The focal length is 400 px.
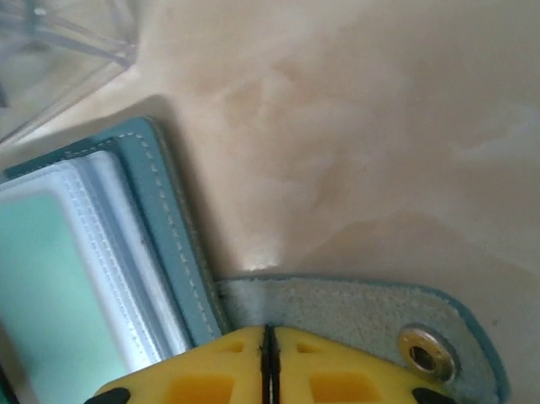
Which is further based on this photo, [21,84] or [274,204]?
[21,84]

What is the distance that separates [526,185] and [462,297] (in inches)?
0.90

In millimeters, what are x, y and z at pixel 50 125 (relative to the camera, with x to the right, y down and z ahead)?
(-58, -20, 104)

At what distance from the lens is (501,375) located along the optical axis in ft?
0.240

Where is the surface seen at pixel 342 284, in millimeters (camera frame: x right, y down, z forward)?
(15, 16, 81)

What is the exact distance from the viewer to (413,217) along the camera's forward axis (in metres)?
0.072

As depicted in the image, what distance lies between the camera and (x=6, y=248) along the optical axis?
105mm

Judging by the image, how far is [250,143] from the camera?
0.081m

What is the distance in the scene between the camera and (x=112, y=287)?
91 mm

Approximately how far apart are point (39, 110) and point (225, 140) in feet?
0.186

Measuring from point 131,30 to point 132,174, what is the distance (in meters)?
0.031

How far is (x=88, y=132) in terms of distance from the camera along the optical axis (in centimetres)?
9.9

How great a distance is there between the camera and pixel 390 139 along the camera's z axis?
2.71 inches

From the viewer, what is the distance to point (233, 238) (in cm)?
9.0

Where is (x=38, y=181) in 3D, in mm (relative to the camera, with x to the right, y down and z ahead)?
(-54, -5, 92)

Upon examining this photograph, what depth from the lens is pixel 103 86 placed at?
0.092m

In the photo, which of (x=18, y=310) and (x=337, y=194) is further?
(x=18, y=310)

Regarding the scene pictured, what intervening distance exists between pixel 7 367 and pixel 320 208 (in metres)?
0.110

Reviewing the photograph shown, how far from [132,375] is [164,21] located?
2.65 inches

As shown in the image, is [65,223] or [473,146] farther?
[65,223]
